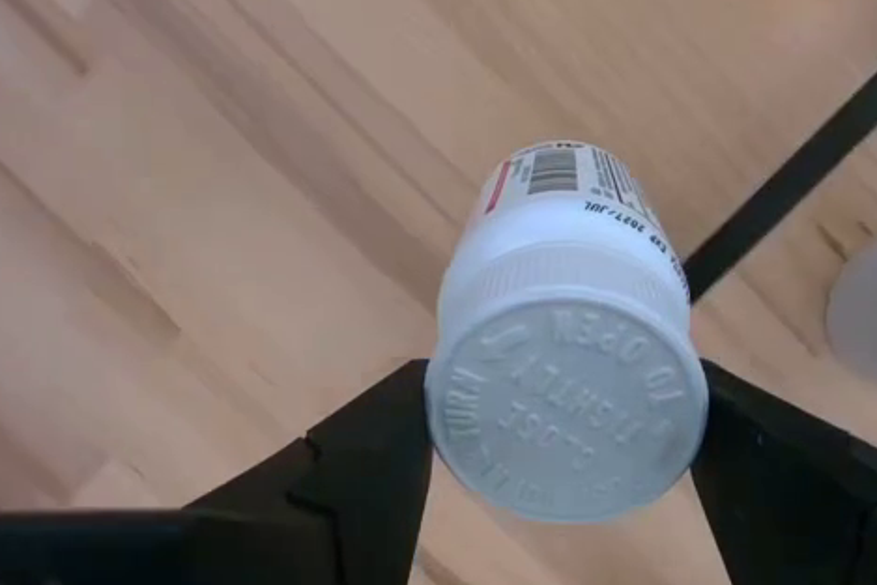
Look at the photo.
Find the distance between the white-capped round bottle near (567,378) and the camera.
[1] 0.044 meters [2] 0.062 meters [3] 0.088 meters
[3] 0.088 meters
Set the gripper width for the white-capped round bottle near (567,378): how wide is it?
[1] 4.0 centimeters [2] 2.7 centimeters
[1] 4.0 centimeters
